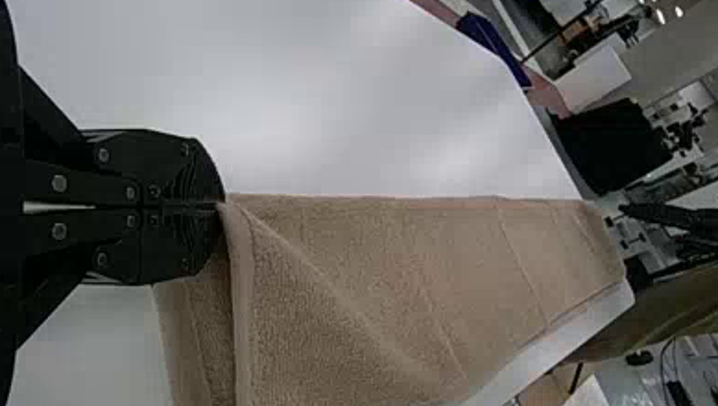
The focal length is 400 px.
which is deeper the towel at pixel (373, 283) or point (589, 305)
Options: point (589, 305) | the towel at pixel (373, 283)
point (589, 305)
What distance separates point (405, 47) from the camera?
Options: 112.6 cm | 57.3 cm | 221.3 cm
57.3 cm
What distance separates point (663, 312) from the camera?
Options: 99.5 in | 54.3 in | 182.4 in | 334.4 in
54.3 in
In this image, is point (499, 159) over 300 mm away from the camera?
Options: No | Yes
Yes
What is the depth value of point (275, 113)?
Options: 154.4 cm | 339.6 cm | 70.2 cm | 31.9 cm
31.9 cm
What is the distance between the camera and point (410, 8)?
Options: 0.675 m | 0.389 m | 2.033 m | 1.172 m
0.675 m
